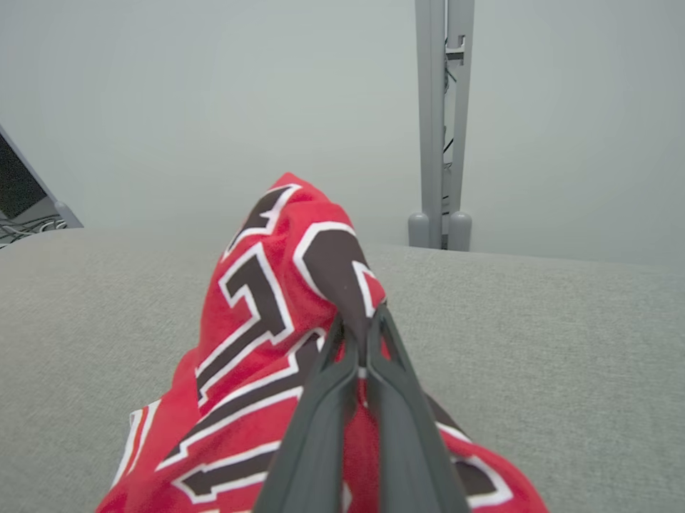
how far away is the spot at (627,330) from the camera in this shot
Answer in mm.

236

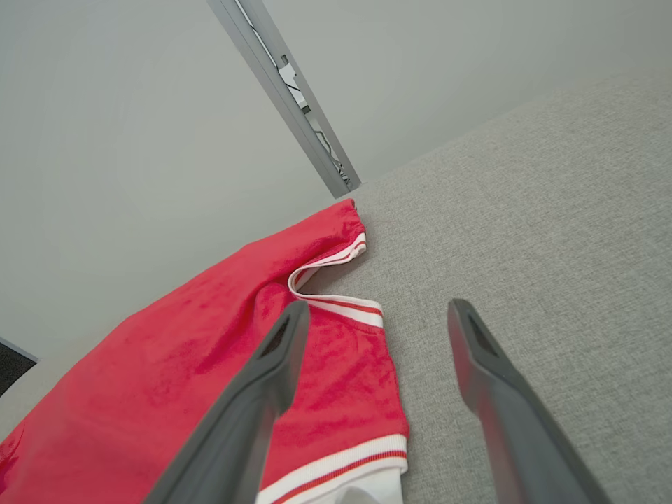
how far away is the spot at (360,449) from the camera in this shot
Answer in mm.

153

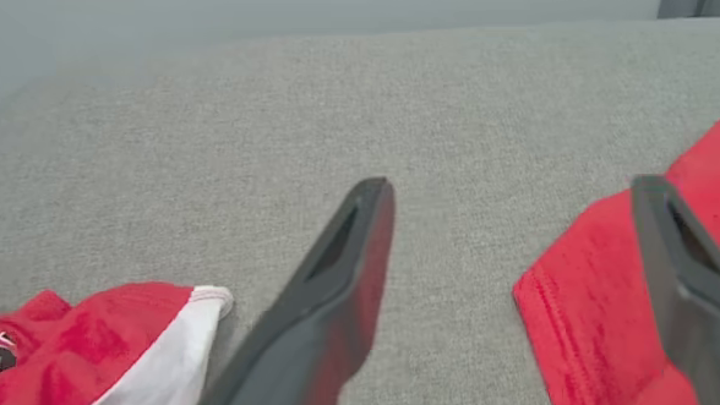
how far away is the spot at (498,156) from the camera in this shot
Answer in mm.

328

